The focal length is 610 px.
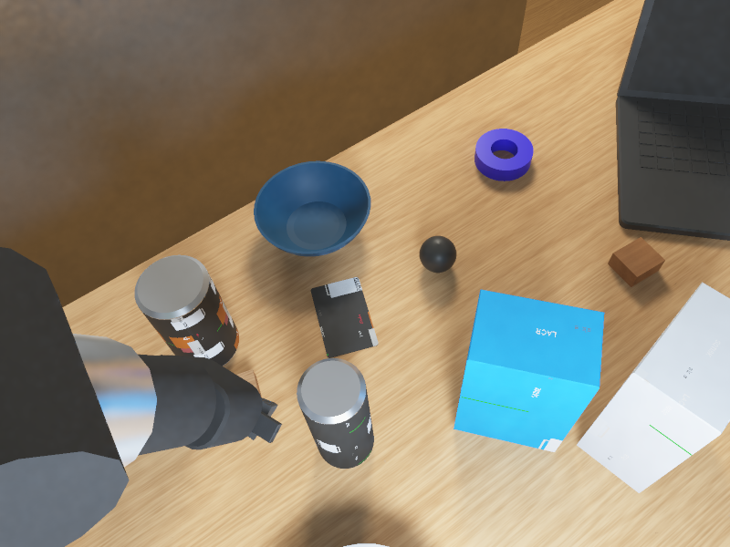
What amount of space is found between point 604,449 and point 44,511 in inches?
17.92

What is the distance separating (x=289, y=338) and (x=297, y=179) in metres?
0.196

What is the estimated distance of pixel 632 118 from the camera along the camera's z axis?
756mm

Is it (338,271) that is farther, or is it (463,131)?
(463,131)

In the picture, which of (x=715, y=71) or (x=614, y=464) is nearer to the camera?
(x=614, y=464)

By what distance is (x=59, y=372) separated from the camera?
0.679 ft

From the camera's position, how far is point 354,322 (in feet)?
2.105

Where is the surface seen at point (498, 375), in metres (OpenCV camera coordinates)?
(0.098, 0.075, 0.450)

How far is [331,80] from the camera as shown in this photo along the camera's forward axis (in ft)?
3.712

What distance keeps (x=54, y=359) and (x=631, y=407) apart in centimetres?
39.2

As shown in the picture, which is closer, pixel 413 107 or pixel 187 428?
pixel 187 428

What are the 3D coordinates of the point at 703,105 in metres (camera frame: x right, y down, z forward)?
(0.421, -0.209, 0.761)

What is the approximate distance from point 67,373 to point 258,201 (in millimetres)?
489

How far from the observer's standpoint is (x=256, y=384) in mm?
597

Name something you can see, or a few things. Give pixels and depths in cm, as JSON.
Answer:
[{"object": "block", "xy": [636, 262], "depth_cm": 63.7}, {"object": "box", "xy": [529, 369], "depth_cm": 43.6}, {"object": "bowl", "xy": [312, 208], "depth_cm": 72.2}]

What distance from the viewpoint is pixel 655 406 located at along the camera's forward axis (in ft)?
1.399

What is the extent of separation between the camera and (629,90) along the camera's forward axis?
77.3 centimetres

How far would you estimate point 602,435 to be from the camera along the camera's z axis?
0.511 m
